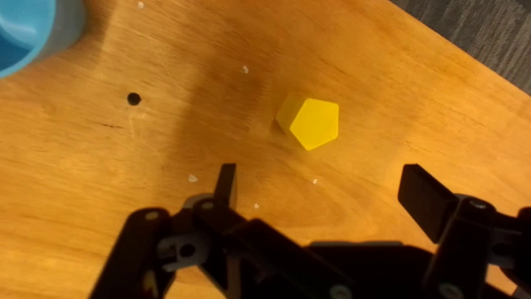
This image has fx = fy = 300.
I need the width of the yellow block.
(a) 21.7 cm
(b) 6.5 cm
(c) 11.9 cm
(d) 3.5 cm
d
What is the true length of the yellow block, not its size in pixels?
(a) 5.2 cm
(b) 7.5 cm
a
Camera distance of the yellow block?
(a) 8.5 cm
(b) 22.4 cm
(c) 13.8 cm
b
